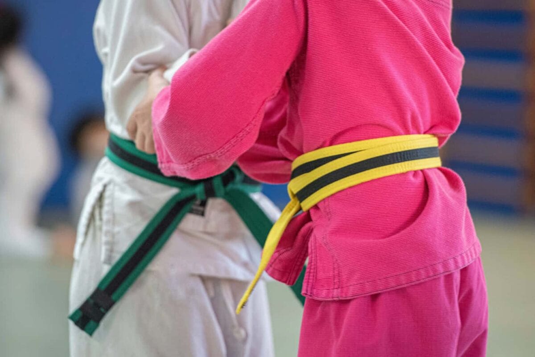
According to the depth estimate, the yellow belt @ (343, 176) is 1.5 m from the camera.
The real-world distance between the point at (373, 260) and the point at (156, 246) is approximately 0.4 m.
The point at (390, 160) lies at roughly 1.5 m from the camera.
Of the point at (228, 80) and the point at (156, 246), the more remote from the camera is the point at (156, 246).
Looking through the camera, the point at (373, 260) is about 1.4 m away.
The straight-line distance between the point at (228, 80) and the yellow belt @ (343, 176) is 0.2 m.
